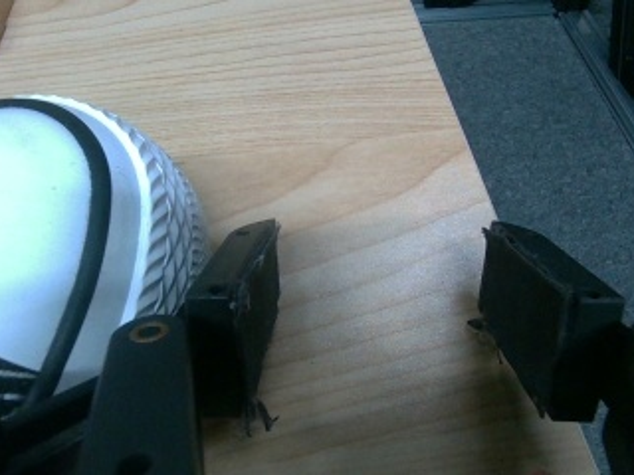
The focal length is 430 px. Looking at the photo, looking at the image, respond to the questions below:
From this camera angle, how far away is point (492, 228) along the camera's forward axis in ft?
0.288

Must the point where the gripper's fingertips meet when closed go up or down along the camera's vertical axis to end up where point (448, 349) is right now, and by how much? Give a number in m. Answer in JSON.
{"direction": "down", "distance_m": 0.021}

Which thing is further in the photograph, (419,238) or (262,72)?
(262,72)

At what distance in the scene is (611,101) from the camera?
3.235ft

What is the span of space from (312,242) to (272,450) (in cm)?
5.2

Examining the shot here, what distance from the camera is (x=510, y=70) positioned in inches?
41.48

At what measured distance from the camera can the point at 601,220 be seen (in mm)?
828

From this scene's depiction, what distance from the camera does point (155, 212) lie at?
0.082 m

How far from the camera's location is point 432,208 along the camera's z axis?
0.122 metres

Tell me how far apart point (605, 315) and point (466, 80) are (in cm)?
110.7

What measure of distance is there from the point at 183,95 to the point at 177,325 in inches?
4.27

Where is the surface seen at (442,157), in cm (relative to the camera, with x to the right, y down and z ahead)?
(3.9, -2.5, 13.1)

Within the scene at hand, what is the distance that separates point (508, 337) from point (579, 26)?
1.384 metres

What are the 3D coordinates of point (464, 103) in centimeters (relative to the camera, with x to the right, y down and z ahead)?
(35.0, -31.7, 100.0)

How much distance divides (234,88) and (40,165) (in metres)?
0.086

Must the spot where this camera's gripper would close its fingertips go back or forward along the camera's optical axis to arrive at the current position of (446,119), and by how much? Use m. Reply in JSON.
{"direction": "forward", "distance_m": 0.027}

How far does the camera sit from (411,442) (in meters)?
0.093

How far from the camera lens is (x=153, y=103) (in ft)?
0.488

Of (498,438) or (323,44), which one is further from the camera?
(323,44)

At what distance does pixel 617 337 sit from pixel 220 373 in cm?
6.2

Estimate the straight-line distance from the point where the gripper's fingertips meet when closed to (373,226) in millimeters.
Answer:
13

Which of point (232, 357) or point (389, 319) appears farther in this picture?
point (389, 319)

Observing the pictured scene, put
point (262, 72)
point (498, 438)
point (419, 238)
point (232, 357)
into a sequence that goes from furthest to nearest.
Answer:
point (262, 72) > point (419, 238) > point (498, 438) > point (232, 357)

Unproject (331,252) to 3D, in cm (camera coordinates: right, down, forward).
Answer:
(0.4, 0.4, 11.7)

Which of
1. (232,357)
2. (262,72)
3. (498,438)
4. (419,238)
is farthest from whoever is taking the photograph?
(262,72)

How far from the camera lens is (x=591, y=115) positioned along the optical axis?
96.5 centimetres

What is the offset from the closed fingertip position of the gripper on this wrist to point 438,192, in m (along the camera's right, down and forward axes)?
(0.021, -0.019, 0.013)
